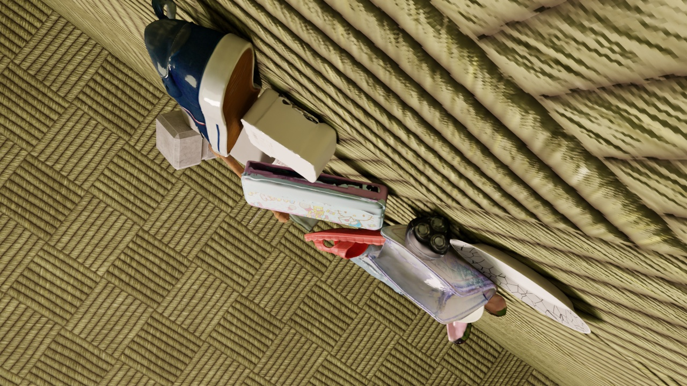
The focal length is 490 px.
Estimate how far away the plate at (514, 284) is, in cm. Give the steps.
Edges: (450, 241), (591, 330)
Actual size across the view ~ 20.4 cm
Size in the image = sqrt((591 - 450)**2 + (330 - 241)**2) = 167 px
Depth = focal length * actual size / size in the image = 490 * 20.4 / 167 = 59.9 cm
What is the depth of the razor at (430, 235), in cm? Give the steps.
Edges: (404, 238), (449, 238)
Actual size across the view ~ 6.0 cm
Size in the image = 449 - 404 = 45 px
Depth = focal length * actual size / size in the image = 490 * 6.0 / 45 = 65.3 cm
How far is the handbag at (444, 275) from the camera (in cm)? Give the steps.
Edges: (381, 230), (476, 309)
Actual size across the view ~ 18.0 cm
Size in the image = sqrt((476 - 381)**2 + (309 - 230)**2) = 124 px
Depth = focal length * actual size / size in the image = 490 * 18.0 / 124 = 71.1 cm
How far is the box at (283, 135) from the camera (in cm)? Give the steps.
Edges: (249, 109), (329, 160)
Actual size across the view ~ 11.9 cm
Size in the image = sqrt((329 - 249)**2 + (160 - 109)**2) = 95 px
Depth = focal length * actual size / size in the image = 490 * 11.9 / 95 = 61.4 cm
